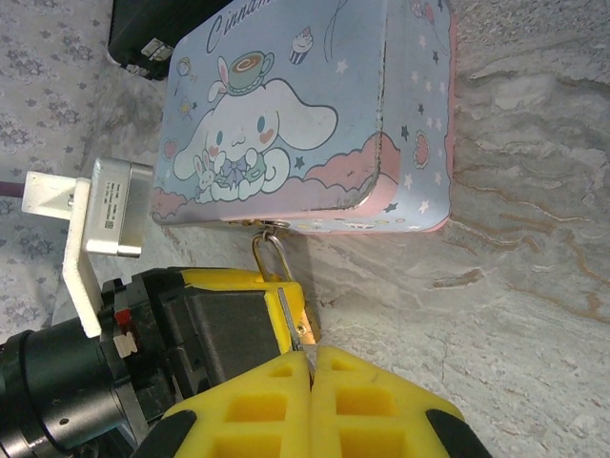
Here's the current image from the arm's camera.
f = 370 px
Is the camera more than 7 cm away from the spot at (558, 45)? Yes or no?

Yes.

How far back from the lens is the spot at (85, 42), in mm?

652 mm.

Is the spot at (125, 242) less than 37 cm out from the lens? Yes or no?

Yes.

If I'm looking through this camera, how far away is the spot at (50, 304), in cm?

65.0 cm.

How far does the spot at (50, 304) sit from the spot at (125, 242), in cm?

62.1 cm.

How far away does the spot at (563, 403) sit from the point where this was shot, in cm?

14.4 cm.

